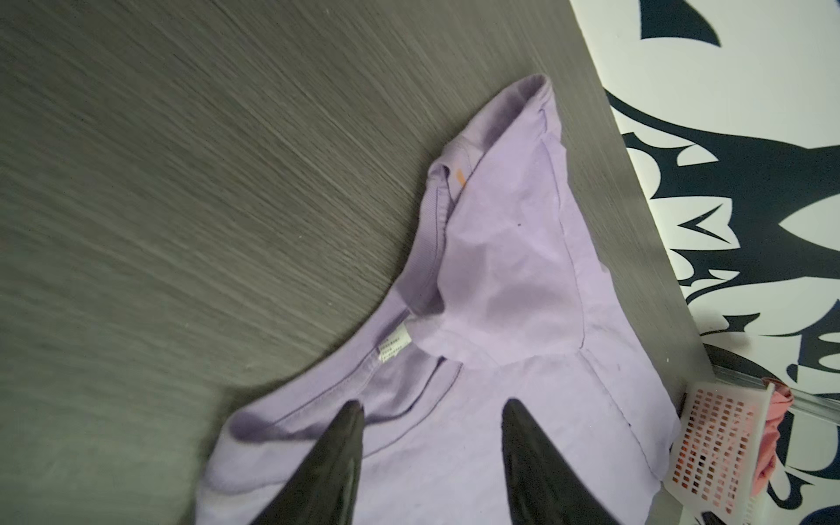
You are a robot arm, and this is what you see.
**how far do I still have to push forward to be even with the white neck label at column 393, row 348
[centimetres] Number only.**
7.6

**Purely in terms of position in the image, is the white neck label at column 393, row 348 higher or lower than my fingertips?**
higher

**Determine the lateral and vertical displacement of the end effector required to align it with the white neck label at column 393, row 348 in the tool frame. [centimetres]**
left 2.1, down 4.3

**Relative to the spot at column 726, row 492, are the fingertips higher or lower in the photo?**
higher

